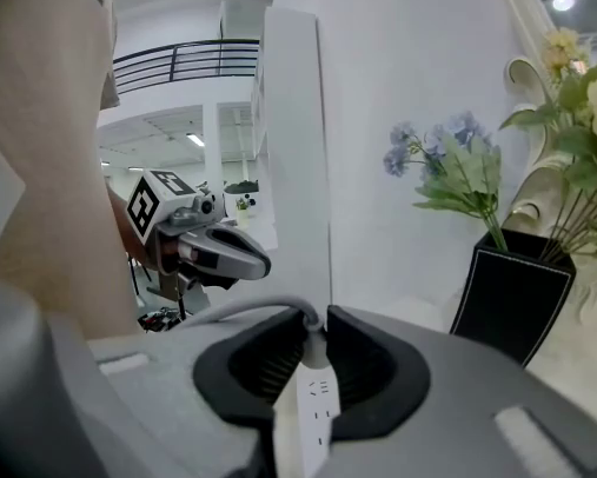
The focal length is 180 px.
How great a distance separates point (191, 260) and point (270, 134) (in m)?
0.622

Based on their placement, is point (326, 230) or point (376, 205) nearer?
point (376, 205)

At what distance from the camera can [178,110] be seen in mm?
2123

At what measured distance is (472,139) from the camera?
128 millimetres

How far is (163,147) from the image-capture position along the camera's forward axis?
10.556ft

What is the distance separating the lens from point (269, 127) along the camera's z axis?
619mm

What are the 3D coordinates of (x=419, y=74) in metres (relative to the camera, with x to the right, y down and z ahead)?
(0.244, -0.334, 0.223)

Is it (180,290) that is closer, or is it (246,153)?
(180,290)

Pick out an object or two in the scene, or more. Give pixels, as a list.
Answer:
- white power strip (312,400)

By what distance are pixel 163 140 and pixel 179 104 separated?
166.9 centimetres

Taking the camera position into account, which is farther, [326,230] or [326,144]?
[326,230]

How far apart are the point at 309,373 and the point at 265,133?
30.71 inches

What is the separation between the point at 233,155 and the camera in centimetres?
338.6

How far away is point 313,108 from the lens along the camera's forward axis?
2.085 ft

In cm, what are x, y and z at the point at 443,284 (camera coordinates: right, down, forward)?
(30.1, 10.5, 30.4)

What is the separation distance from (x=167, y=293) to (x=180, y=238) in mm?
95

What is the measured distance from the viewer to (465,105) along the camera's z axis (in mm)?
171

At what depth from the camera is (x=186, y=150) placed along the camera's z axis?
3400 millimetres
